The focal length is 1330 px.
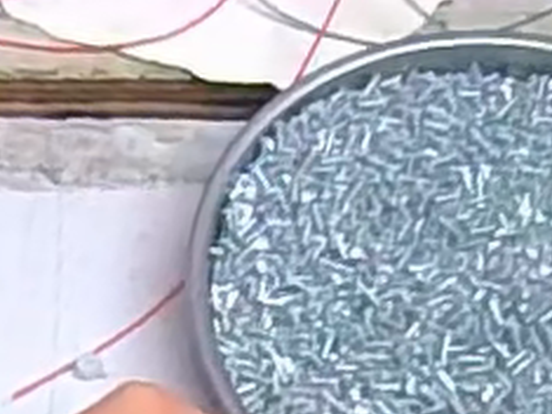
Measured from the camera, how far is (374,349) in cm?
28.8

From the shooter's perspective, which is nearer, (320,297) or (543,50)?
(320,297)

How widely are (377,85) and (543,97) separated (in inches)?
1.62

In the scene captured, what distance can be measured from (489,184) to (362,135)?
3.2 cm

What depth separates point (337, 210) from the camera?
30.3 centimetres

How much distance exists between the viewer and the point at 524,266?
0.300 meters

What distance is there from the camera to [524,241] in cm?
30.4

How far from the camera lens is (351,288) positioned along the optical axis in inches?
11.67

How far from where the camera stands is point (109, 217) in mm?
322

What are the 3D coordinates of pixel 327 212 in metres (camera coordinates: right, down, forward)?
(0.012, 0.001, 0.302)

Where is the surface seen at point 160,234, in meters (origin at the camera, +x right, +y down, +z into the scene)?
(-0.027, 0.007, 0.318)

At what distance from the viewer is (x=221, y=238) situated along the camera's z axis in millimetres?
293

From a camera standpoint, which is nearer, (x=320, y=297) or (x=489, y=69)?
(x=320, y=297)

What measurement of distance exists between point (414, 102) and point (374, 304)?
57 mm

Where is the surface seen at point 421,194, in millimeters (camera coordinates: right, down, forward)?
(34, -3, 313)

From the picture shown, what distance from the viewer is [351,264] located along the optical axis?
299 mm

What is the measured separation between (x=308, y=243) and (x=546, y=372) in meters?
0.060

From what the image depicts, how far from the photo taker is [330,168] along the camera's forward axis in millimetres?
308

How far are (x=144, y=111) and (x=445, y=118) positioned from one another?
0.252ft

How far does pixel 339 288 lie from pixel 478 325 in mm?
32

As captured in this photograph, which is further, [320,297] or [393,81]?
[393,81]
